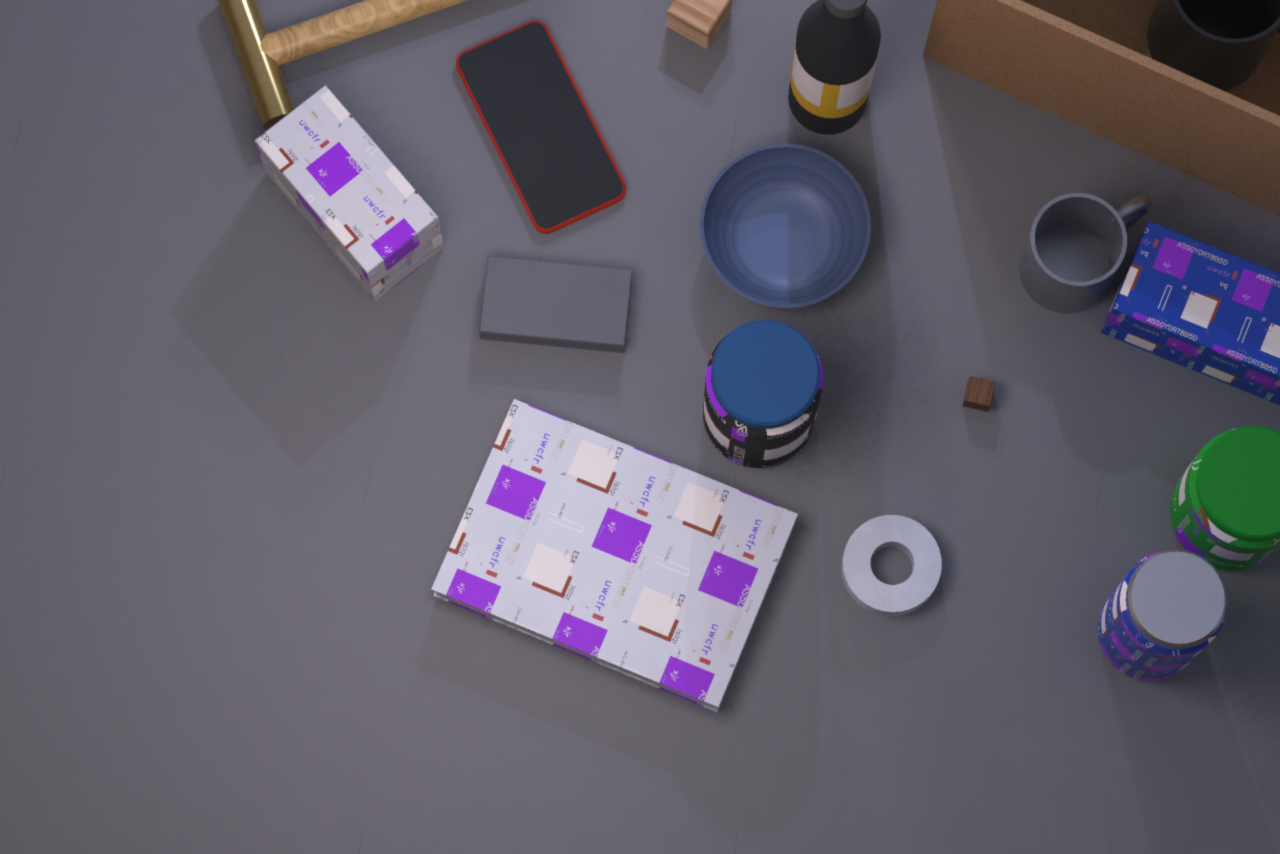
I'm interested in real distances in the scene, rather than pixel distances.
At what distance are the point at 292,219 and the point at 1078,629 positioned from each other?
65.6cm

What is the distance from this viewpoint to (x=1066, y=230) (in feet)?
8.298

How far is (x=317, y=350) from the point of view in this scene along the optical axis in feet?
8.238

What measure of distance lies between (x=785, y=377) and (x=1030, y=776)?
345 millimetres

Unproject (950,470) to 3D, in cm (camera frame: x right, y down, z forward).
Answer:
(22.8, 3.2, 249.2)

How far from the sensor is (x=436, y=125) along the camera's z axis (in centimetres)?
255.0

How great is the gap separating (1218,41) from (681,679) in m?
0.600

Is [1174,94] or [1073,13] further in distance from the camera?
[1073,13]

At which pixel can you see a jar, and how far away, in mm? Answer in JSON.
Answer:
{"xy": [1162, 614], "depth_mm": 2325}

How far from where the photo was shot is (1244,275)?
2455mm

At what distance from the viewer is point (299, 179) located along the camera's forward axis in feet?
8.060

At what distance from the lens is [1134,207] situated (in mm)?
2467

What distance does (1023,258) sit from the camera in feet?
8.189

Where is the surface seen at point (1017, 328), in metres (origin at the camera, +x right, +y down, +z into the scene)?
(0.280, -0.073, 2.516)

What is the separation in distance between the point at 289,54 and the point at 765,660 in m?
0.577

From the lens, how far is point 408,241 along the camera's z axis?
8.035ft
